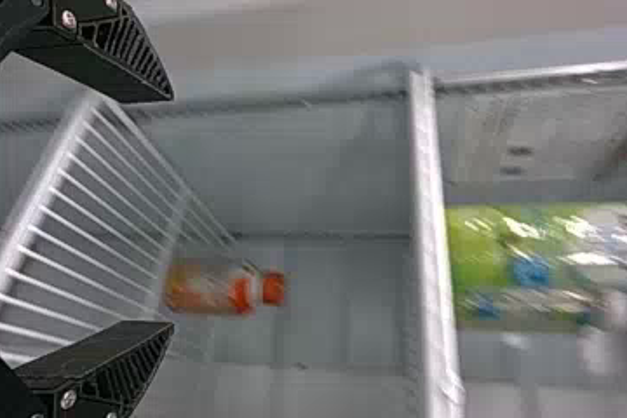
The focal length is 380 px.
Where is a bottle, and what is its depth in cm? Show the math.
Location: (216, 284)
Edges: (166, 285), (283, 285)
Size in pixels = 283 - 166 = 117 px
Physical size ≈ 12.9 cm
Depth = focal length · physical size / size in pixels = 380 · 12.9 / 117 = 41.9 cm
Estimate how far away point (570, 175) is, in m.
0.397
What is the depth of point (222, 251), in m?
0.605
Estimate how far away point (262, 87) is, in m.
0.334
